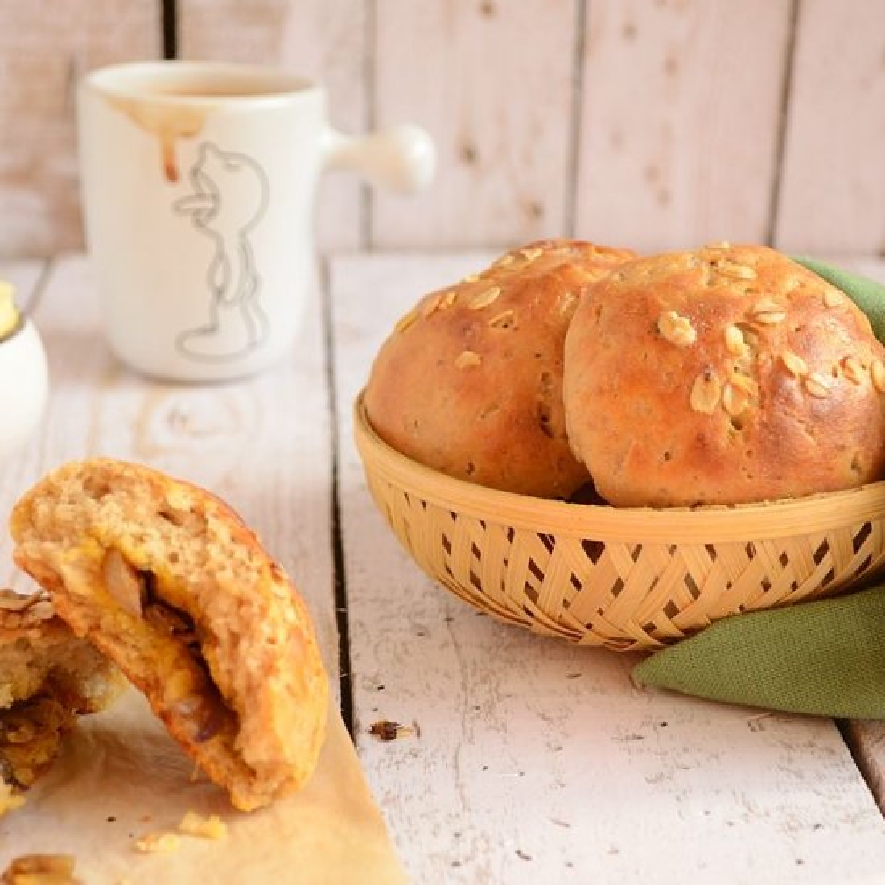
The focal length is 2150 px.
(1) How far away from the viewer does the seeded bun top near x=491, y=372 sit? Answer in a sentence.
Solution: The camera's distance to the seeded bun top near x=491, y=372 comes out to 55.3cm.
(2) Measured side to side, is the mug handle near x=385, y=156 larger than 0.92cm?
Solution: Yes
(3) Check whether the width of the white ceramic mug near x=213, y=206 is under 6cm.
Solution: No
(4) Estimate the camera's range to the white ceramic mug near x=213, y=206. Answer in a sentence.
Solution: The estimated depth of the white ceramic mug near x=213, y=206 from the camera is 73.9cm.
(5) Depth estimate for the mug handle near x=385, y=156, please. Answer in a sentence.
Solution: Looking through the camera, the mug handle near x=385, y=156 is about 77.4cm away.
